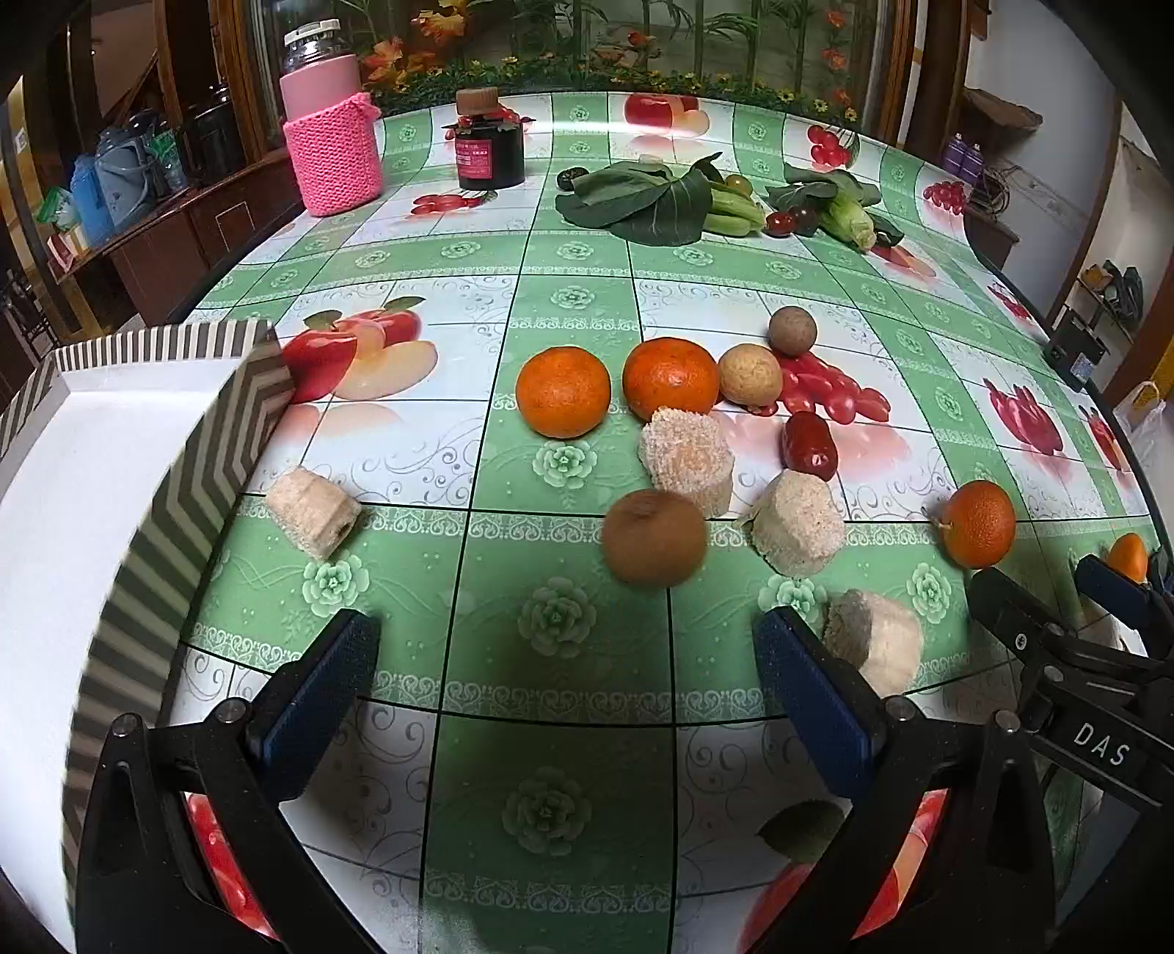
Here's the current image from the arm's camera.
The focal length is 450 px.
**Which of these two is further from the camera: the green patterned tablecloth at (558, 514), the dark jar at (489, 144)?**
The dark jar is the more distant one.

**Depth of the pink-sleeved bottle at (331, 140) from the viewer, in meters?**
It's 0.246 m away.

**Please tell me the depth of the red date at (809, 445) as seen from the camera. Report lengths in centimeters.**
It's 13.0 cm away.

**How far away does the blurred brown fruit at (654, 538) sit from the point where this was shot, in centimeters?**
Maybe 10.3 cm.

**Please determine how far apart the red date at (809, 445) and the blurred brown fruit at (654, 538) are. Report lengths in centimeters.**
Roughly 6.8 cm in a straight line.

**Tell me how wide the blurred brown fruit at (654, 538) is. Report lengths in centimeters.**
About 2.7 cm, judging by the image.

